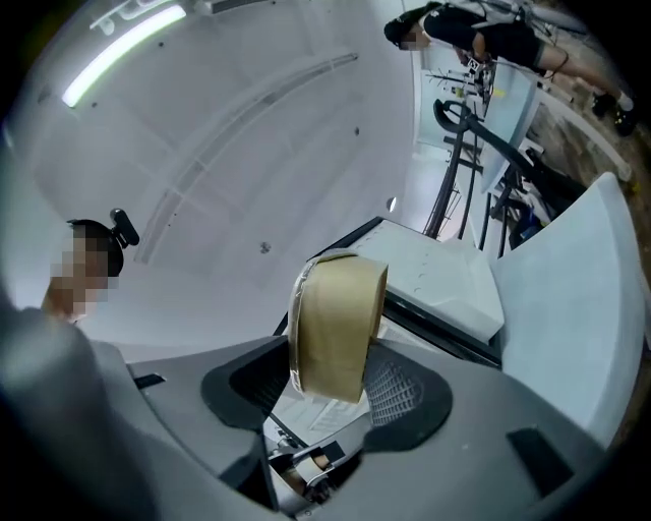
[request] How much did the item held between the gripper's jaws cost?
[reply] Can't tell from the photo.
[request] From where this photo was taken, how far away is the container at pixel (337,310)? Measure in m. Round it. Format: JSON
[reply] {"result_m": 0.1}
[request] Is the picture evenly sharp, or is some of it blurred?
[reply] Some of it is blurred, notably the lower left edge, while the middle is fairly clear.
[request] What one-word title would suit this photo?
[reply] Grasping
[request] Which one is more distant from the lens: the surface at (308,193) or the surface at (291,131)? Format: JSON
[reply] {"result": "surface at (308,193)"}
